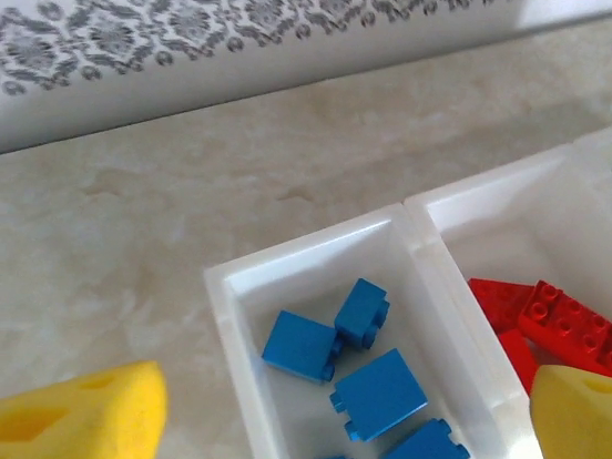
what in-plane offset gets the end effector aligned with the blue lego at <380, 394> in the wrist cam view
[centimeters] Reply in plain English.
Answer:
1.9 cm right and 12.6 cm down to line up with the blue lego at <380, 394>.
Compute the lateral displacement of the red lego at <563, 327> from the center of the fingertips. [centimeters] Reply in plain English.
Answer:
About 13.0 cm right.
How much does the wrist need to advance for the fingertips to be even with the red lego at <563, 327> (centimeters)? Reply in plain English.
Answer:
Estimated 13.9 cm.
Quick check: fingertips to the blue lego at <380, 394>, along the approach axis, how far (centimeters)? Reply in plain English.
Answer:
I'd say 11.5 cm.
